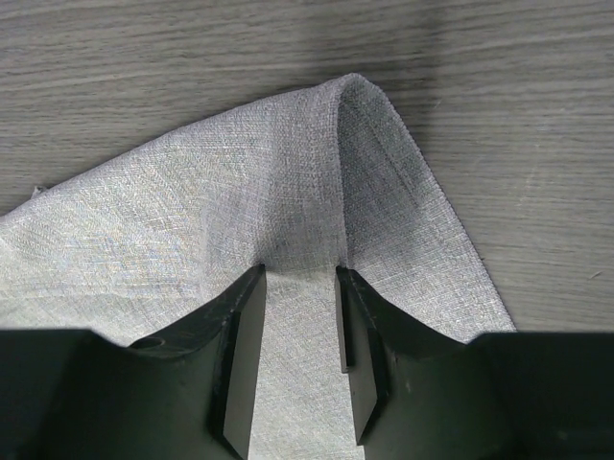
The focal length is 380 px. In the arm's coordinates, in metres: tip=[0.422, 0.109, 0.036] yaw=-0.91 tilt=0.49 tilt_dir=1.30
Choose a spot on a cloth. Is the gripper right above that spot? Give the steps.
Cloth: at (305, 181)
Spot straight below the gripper: (306, 266)
Error right in the image ~ 0.000 m
Error up in the image ~ 0.039 m
Image right, in the arm's axes = (cos(yaw), sin(yaw)) = (cos(-0.91), sin(-0.91)) = (0.614, -0.790)
Image up, in the arm's axes = (-sin(yaw), cos(yaw)) = (0.790, 0.614)
Move = error right * image right + error up * image up = 0.000 * (0.614, -0.790) + 0.039 * (0.790, 0.614) = (0.031, 0.024) m
New position = tip + move = (0.422, 0.109) + (0.031, 0.024) = (0.453, 0.133) m
Length of the move = sqrt(0.031**2 + 0.024**2) = 0.039 m
Lined up (within 0.02 m)? 0.039 >= 0.02, so no
